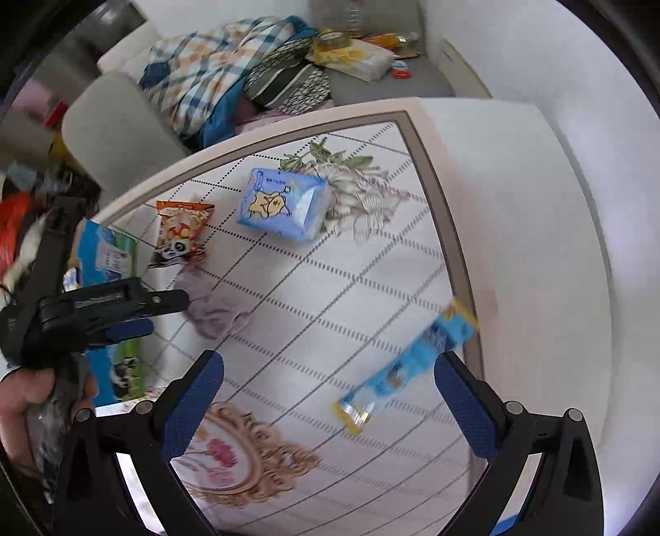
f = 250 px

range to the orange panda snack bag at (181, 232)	25.6 cm
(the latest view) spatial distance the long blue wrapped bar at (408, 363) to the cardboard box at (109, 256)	38.8 cm
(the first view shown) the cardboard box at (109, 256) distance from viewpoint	25.2 cm
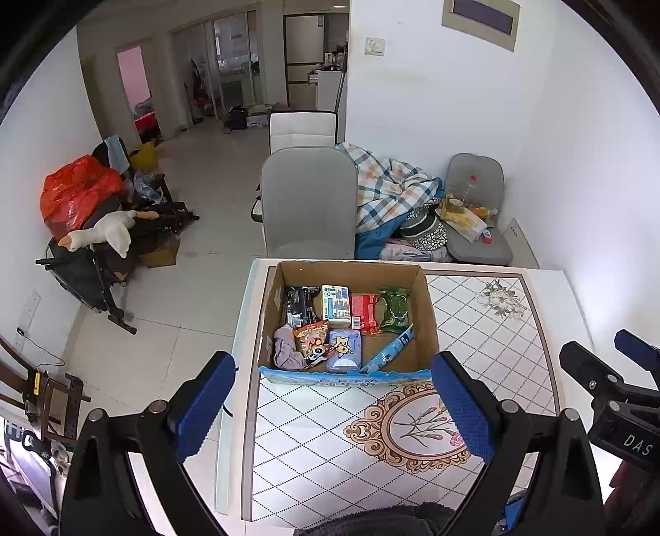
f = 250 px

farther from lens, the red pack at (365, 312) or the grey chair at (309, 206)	The grey chair
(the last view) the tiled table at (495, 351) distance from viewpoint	52.4 cm
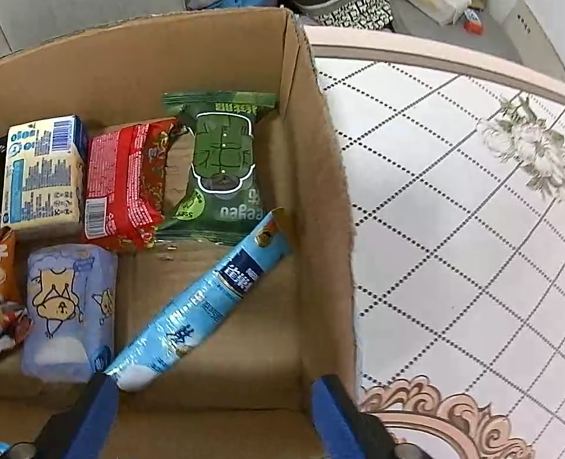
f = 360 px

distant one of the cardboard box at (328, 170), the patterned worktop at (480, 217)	The patterned worktop
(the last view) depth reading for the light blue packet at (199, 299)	19.9 cm
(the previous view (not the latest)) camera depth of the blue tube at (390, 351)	48.7 cm
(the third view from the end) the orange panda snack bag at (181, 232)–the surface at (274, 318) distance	14.7 cm
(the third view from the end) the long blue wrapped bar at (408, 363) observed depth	22.2 cm
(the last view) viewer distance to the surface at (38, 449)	5.8 cm
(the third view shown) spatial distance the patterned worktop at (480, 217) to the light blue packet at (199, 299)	25.0 cm
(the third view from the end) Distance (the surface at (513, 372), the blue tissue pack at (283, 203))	32.0 cm
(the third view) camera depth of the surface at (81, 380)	18.8 cm
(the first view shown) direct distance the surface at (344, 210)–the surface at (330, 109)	15.5 cm
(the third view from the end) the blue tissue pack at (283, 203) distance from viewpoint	25.1 cm
